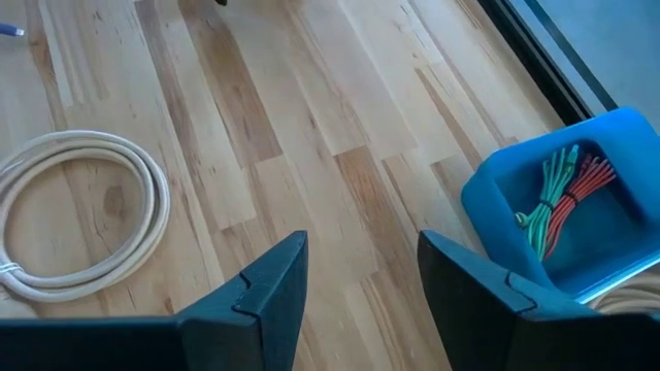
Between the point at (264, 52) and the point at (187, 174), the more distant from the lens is the point at (264, 52).
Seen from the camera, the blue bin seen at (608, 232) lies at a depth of 0.342 m.
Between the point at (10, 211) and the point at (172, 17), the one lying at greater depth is the point at (172, 17).
